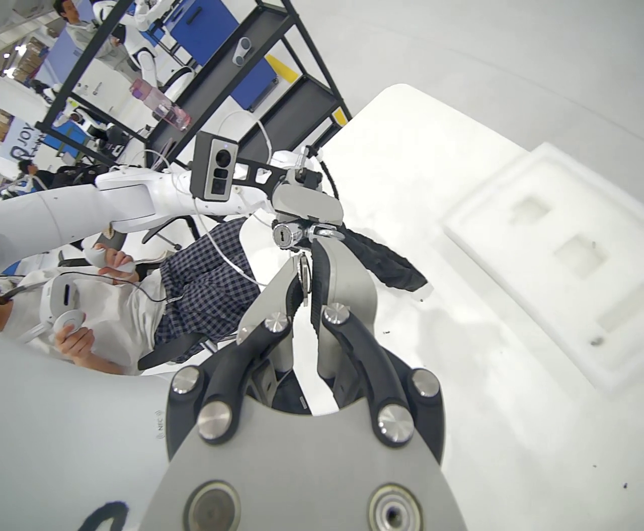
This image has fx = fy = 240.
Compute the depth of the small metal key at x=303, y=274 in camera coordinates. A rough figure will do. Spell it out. Five inches
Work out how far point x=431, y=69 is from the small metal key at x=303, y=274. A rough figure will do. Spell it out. Seventy-three inches
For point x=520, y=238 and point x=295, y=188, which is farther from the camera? Point x=520, y=238
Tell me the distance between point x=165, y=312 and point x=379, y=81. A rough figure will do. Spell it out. Seventy-two inches
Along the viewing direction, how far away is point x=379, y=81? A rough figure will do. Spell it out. Sixty-two inches
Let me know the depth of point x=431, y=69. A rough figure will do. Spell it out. Fifty-four inches
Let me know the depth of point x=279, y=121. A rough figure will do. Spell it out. Forty-seven inches
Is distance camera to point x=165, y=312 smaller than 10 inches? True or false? False
